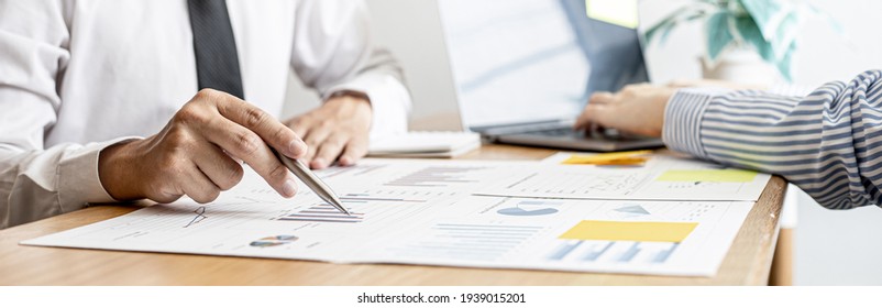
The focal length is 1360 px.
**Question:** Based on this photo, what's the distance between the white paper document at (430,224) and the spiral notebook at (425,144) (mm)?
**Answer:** I'd say 390 mm.

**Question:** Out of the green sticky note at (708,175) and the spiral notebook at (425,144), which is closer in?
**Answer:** The green sticky note is nearer.

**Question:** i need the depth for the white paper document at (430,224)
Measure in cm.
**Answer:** Roughly 79.6 cm from the viewpoint.

